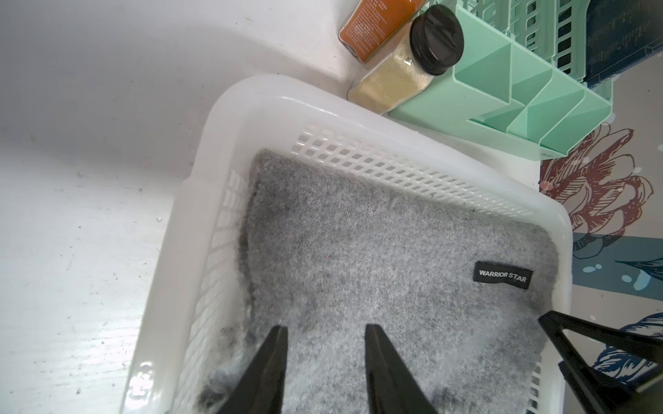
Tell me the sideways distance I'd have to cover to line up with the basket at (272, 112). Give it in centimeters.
left by 2.9 cm
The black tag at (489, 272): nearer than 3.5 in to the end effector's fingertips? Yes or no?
no
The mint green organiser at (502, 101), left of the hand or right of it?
right
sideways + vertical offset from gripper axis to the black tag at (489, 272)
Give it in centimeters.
right by 14.8 cm, down by 6.2 cm
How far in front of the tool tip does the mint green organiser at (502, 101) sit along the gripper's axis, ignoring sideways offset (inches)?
~7.1 in
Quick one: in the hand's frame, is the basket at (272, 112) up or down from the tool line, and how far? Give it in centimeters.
up by 7.2 cm
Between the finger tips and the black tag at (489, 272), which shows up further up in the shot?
the black tag at (489, 272)
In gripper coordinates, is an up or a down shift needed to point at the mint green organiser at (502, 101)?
up
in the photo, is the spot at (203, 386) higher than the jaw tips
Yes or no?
no
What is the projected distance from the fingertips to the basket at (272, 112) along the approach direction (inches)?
~2.7 in
